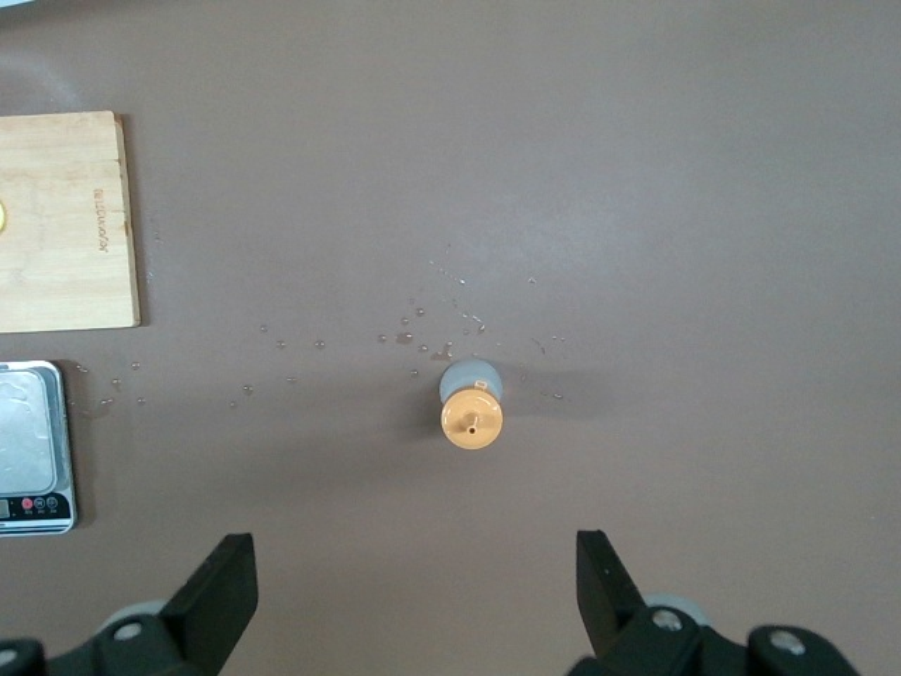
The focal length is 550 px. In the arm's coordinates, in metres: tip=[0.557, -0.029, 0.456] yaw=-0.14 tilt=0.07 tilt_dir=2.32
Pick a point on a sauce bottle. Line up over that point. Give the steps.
Sauce bottle: pixel (470, 407)
Going straight down, the gripper lands at: (461, 364)
Error right in the picture ~ 0.012 m
Error up in the picture ~ -0.021 m
Picture right, in the arm's axes = (cos(yaw), sin(yaw)) = (cos(-0.14), sin(-0.14)) = (0.990, -0.140)
Picture up, in the arm's axes = (-sin(yaw), cos(yaw)) = (0.140, 0.990)
Move = error right * picture right + error up * picture up = 0.012 * (0.990, -0.140) + (-0.021) * (0.140, 0.990) = (0.009, -0.022) m
Target = tip + move = (0.557, -0.029) + (0.009, -0.022) = (0.566, -0.051) m
Length of the move = sqrt(0.009**2 + (-0.022)**2) = 0.024 m
Already lined up (within 0.02 m)? 0.024 >= 0.02, so no
